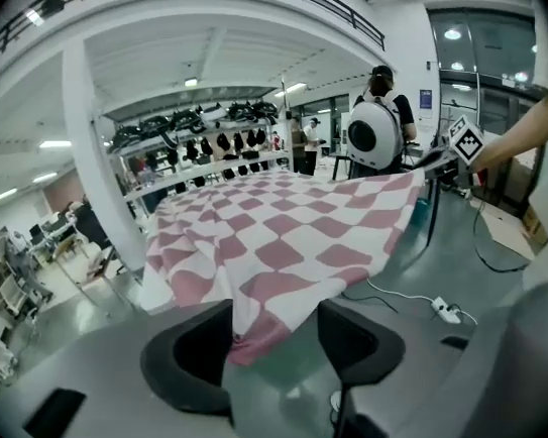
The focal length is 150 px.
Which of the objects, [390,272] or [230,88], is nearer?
[390,272]

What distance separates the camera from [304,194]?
0.516 m

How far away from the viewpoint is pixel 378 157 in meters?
0.738

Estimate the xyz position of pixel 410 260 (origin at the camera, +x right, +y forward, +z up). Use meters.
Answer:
(1.192, 1.036, -0.360)

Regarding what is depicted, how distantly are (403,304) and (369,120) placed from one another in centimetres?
113.2

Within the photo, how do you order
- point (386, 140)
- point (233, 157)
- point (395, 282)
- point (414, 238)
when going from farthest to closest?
point (233, 157) > point (414, 238) > point (395, 282) > point (386, 140)

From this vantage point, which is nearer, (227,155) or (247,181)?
(247,181)

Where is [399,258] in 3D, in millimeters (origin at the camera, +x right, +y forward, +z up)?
(1110, 1097, -348)

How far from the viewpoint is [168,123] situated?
1.178 meters

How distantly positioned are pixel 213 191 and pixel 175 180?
100.2 centimetres

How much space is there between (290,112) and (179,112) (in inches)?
48.84

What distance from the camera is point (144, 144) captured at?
106.5 cm

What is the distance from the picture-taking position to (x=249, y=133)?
2.131 meters

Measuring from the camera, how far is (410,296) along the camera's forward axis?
0.771 metres

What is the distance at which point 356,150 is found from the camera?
821 mm

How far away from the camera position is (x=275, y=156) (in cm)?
180.9

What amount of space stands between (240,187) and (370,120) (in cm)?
73.5

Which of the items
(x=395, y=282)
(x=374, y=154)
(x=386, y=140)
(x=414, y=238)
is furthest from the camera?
(x=414, y=238)

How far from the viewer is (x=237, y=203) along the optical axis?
1.700 feet

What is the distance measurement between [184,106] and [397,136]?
2.232 meters

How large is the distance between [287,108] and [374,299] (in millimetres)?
2099

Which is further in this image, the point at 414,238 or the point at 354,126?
the point at 414,238

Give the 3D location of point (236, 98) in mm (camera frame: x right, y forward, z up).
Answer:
(-519, 1775, 1662)
